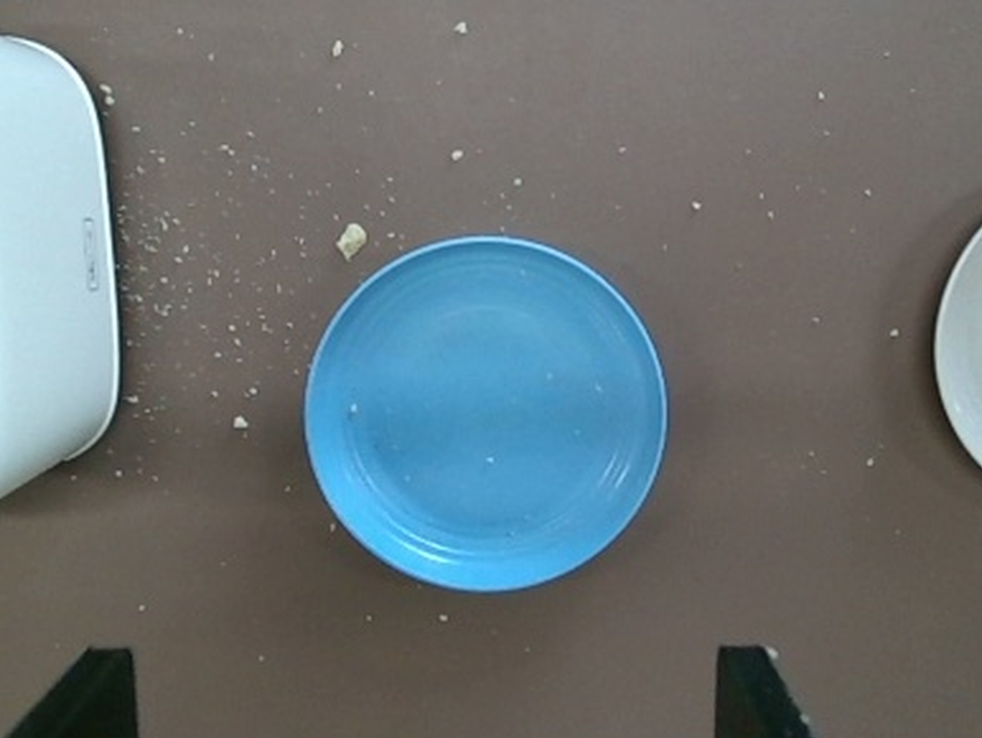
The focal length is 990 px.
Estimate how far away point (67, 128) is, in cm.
48.8
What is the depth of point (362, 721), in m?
0.582
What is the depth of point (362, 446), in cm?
55.7
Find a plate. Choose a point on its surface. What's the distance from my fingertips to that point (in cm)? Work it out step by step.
Where the fingertips would meet: at (429, 669), depth ≈ 16.4 cm
Plate: at (487, 380), depth ≈ 55.6 cm
Ahead = object depth - fingertip depth = 55.6 - 16.4 = 39.2 cm
Right of the fingertips ≈ 0.8 cm
Down from the fingertips ≈ -1.5 cm
Distance = √(ahead² + right² + down²) = √(39.2² + 0.8² + (-1.5)²) = 39.2 cm
